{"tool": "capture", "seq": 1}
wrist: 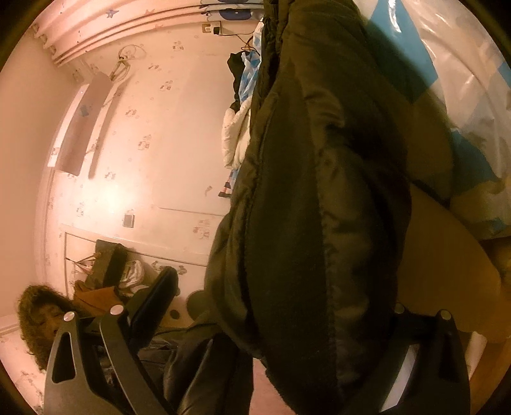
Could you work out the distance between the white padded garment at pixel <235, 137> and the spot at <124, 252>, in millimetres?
about 978 mm
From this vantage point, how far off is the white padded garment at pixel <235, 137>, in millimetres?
about 861 mm
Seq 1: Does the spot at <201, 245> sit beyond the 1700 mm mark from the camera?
no
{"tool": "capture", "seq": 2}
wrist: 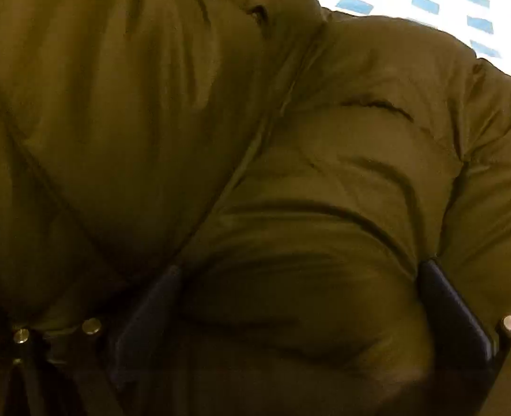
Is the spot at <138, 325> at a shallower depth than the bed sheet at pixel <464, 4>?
yes
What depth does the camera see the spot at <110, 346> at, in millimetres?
about 73 mm
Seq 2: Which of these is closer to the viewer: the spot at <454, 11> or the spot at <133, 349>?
the spot at <133, 349>
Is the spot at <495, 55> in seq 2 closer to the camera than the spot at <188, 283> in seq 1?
yes
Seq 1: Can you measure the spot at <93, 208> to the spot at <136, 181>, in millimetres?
about 444 mm
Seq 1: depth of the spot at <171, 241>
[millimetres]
about 1122 mm
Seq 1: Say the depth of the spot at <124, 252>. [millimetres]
about 1033 mm
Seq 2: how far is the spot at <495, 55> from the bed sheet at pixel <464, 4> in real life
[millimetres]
about 197 mm
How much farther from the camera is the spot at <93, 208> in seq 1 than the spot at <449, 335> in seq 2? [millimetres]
1016 mm
